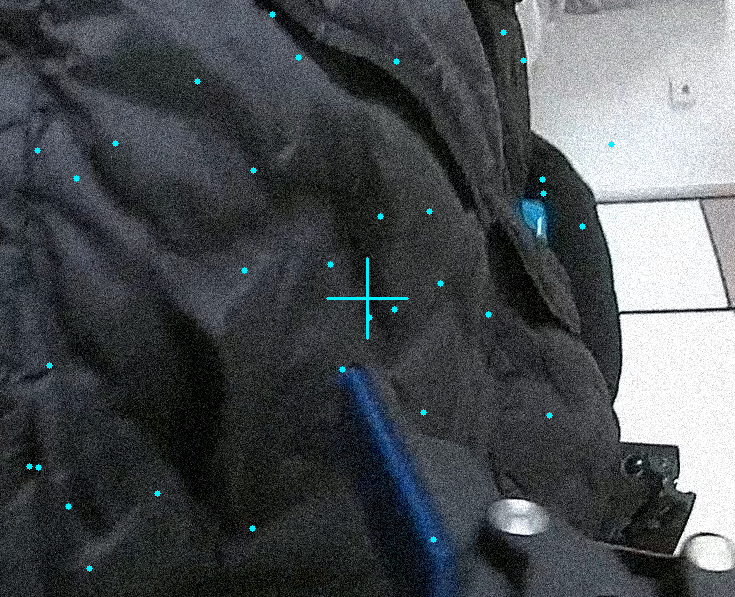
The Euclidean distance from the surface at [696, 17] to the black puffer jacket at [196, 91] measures 237.8 centimetres.
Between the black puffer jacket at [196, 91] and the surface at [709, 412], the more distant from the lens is the surface at [709, 412].
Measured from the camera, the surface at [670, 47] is 210.7 centimetres away.
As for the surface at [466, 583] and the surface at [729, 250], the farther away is the surface at [729, 250].
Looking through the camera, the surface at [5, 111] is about 10.6 centimetres away.
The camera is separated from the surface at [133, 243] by 11.6 centimetres.
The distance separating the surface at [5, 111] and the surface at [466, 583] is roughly 10.2 centimetres.
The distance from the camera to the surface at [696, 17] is 203.0 centimetres.
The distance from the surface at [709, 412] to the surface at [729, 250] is 77.4 centimetres.
